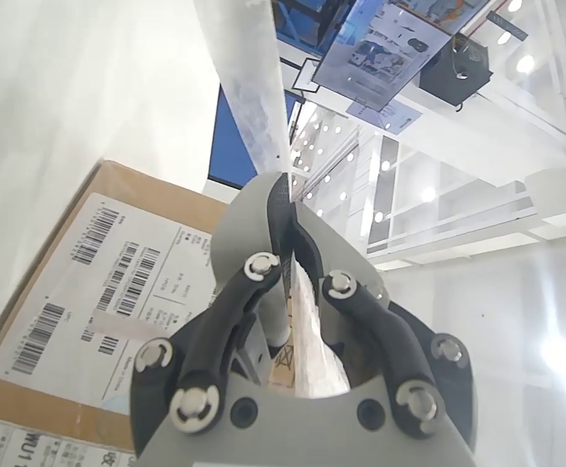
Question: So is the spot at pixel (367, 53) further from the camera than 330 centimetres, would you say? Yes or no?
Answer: no

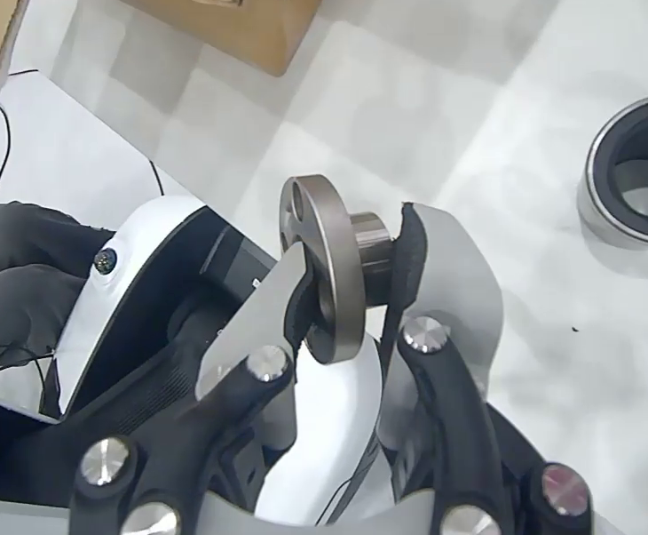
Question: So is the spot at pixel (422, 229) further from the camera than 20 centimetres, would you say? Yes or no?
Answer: no

